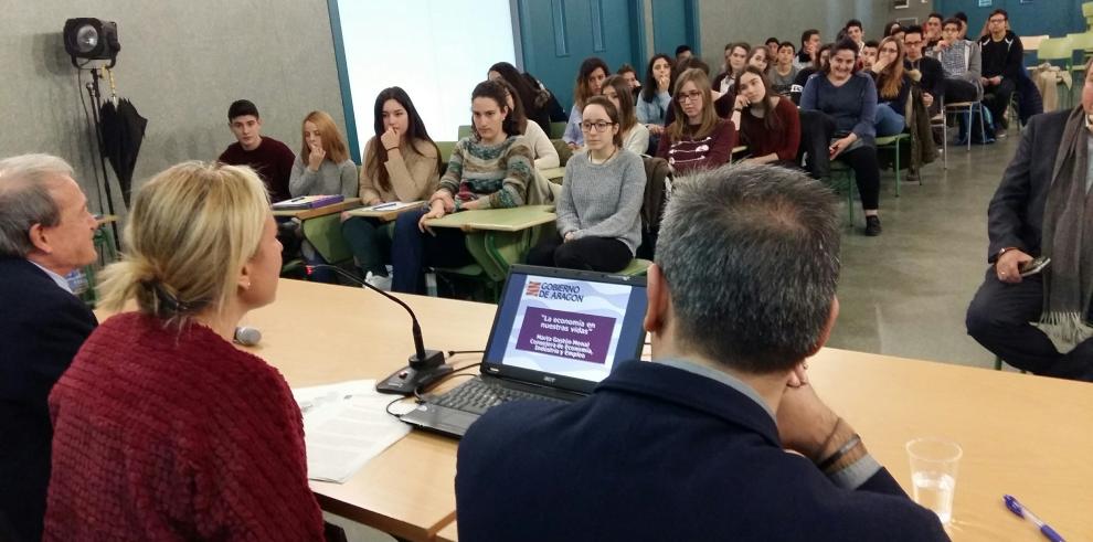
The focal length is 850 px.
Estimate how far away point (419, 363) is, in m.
1.871
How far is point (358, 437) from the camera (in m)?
1.676
